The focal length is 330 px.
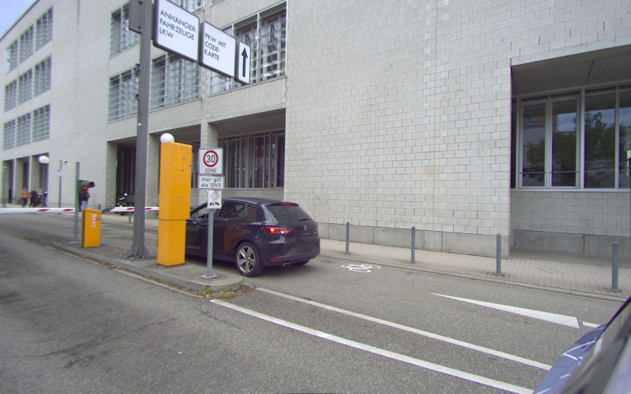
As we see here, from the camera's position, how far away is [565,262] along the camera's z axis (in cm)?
778

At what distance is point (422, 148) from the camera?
376 inches

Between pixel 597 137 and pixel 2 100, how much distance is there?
54.9 m

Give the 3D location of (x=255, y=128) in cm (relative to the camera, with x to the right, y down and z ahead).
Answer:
(-290, -320, 1685)

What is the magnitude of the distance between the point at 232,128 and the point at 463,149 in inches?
458

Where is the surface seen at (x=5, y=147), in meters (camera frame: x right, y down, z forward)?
(-34.22, -4.91, 36.54)

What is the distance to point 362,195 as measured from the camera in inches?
420

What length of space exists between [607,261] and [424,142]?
17.2 feet

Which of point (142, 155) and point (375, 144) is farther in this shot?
point (375, 144)

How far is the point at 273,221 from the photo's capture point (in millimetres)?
5984

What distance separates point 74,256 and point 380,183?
8.19 meters

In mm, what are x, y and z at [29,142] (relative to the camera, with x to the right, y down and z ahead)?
(-27131, -4747, 31429)

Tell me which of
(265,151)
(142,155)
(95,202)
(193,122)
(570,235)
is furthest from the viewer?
(95,202)

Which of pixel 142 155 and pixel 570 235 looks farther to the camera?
pixel 570 235

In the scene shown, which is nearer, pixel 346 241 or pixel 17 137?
pixel 346 241

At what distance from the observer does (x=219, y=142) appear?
19.6 m

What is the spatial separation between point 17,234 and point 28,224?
522 centimetres

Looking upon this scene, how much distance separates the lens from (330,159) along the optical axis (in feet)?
37.4

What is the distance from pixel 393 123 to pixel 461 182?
2643 millimetres

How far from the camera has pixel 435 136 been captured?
30.6 ft

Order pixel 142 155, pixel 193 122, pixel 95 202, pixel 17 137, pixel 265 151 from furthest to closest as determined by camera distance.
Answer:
1. pixel 17 137
2. pixel 95 202
3. pixel 265 151
4. pixel 193 122
5. pixel 142 155

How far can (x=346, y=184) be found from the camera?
1102cm

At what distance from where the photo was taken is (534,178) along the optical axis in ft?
36.5
